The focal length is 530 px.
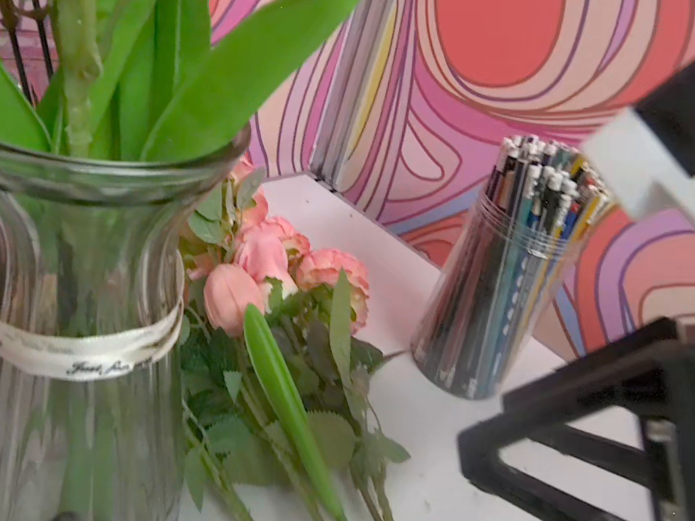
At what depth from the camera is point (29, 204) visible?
13.3 centimetres

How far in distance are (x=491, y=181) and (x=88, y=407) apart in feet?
0.981

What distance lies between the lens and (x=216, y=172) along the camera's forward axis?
0.494 feet

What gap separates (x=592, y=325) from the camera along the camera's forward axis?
590 millimetres

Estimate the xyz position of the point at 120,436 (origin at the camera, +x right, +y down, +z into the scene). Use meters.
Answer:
(-0.089, 0.064, 0.203)

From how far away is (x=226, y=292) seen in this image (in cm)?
32.8

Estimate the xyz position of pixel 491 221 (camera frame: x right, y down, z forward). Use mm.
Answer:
(103, -27, 382)

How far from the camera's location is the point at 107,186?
5.19 inches

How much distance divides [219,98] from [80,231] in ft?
0.171

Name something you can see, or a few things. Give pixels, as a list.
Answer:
- clear glass vase [65, 353]

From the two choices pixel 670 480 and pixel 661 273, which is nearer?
pixel 670 480

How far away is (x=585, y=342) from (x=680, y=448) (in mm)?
476

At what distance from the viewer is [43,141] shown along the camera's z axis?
135 millimetres

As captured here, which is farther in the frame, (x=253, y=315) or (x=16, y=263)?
(x=253, y=315)

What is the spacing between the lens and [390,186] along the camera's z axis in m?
0.711

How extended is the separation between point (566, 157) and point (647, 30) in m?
0.214

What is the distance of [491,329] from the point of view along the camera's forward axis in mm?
411
